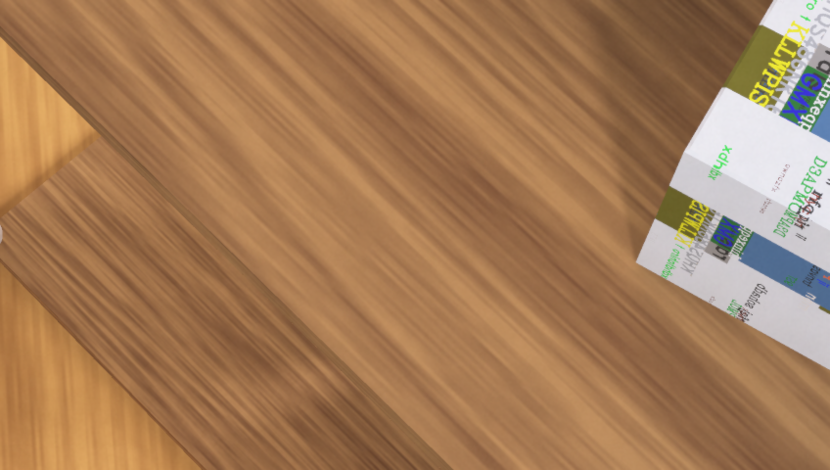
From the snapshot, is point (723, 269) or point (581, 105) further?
point (581, 105)

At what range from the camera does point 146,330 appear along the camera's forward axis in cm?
70.8

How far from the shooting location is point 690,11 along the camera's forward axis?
18.25 inches

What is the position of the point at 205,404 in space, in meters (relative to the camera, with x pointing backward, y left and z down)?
(-0.697, 0.082, 0.066)

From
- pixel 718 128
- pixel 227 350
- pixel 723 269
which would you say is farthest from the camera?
pixel 227 350

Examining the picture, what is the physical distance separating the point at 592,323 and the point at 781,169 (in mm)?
71

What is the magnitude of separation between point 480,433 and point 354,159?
7.6cm

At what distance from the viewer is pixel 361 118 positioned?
44.6 centimetres

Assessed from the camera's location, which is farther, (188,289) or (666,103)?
(188,289)

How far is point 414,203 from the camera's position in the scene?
438 mm

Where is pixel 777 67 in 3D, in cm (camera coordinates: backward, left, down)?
(-38.6, -7.8, -3.6)

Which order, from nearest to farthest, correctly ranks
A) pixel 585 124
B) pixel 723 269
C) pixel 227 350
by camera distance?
pixel 723 269
pixel 585 124
pixel 227 350

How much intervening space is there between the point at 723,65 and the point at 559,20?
0.043 meters

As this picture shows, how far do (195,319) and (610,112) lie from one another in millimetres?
301

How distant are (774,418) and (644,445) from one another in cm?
3.2

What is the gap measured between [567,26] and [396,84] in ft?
0.155

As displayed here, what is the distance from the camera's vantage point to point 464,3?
1.512 ft

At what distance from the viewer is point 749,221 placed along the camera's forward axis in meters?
0.387

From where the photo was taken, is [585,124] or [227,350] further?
[227,350]

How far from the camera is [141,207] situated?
2.391 feet

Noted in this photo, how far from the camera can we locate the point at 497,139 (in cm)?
44.6

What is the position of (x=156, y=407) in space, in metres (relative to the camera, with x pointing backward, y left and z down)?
(-0.696, 0.100, 0.067)

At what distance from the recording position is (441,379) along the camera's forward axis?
16.56 inches
